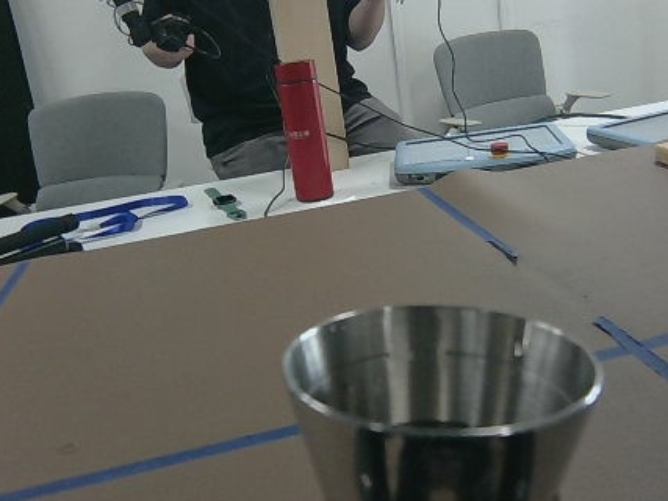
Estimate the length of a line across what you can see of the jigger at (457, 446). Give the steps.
Physical span ≈ 5.5 cm
Edges: (307, 446), (573, 446)
Span in pixels = 573 - 307 = 266 px
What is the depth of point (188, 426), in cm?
38.7
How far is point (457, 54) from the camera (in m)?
2.516
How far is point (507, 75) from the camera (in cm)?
260.1
